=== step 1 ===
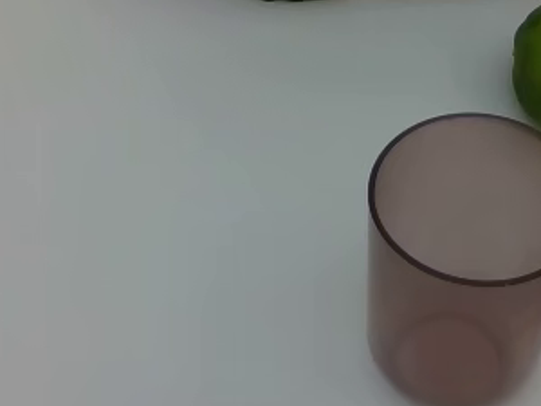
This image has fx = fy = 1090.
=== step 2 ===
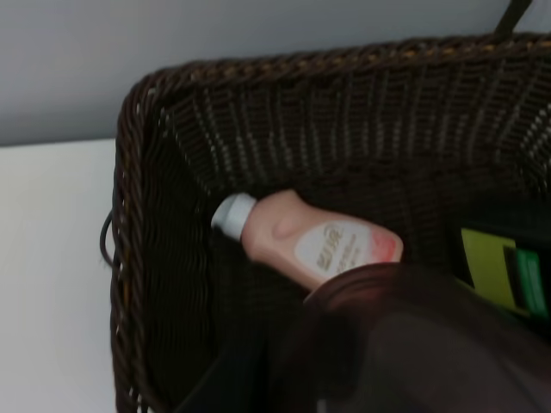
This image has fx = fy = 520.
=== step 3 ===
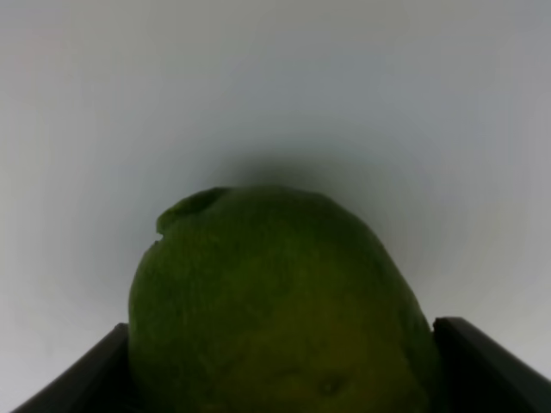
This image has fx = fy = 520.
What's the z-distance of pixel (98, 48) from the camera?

4.6 inches

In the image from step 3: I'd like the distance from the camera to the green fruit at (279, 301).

3.4 inches

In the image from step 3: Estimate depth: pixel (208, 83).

4.7 inches

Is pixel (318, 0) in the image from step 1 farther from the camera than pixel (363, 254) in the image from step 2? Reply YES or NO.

YES

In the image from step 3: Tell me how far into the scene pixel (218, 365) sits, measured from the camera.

3.3 inches

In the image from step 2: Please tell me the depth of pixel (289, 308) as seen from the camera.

12.6 inches

